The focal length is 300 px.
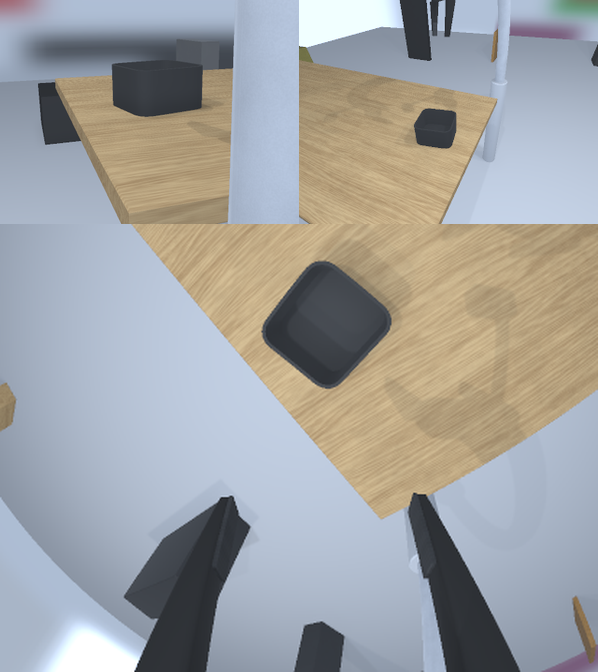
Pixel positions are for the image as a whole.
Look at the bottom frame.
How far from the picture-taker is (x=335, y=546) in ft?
4.979

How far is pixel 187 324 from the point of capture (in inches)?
43.44

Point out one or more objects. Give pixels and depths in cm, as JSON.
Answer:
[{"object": "bin", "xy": [326, 324], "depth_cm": 42.3}]

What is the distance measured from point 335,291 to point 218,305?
18.9cm

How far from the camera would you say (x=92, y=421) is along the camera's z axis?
1485 millimetres

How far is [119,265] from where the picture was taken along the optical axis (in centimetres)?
102.0

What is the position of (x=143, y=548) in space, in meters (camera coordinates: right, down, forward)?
(-1.159, 0.744, 1.982)

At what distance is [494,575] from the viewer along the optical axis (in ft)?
4.689

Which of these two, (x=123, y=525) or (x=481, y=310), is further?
(x=123, y=525)

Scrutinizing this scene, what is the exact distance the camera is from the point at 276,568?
5.621 ft

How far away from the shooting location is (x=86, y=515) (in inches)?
79.23

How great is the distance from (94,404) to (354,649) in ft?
8.452

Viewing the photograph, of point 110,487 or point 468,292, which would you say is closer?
point 468,292

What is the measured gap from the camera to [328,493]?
1.354 meters

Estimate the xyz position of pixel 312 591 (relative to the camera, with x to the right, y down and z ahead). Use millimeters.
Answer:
(74, 903, 1767)

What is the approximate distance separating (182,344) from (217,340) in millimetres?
167

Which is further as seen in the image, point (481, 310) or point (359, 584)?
point (359, 584)

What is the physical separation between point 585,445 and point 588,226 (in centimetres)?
117.2
